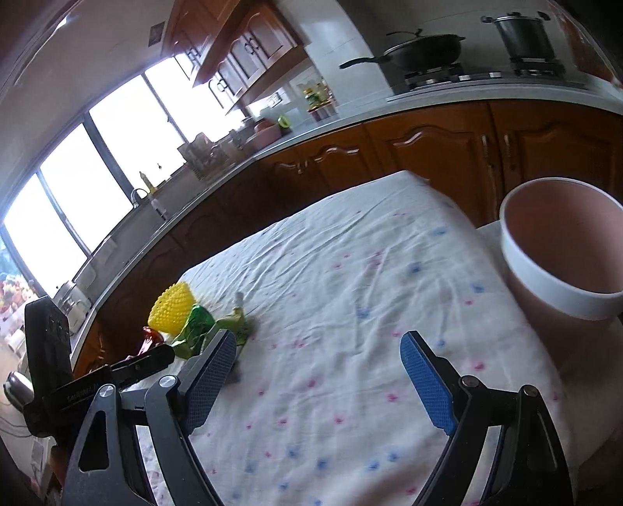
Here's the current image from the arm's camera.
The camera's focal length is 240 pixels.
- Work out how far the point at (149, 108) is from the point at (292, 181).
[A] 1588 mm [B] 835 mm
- [A] 1588 mm
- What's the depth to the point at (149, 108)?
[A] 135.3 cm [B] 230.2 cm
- [A] 135.3 cm
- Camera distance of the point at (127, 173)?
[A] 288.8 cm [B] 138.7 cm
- [B] 138.7 cm
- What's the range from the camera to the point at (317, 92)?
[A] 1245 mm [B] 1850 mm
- [A] 1245 mm
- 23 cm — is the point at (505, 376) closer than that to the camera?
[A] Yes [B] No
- [A] Yes
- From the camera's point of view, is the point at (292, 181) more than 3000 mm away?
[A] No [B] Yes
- [A] No
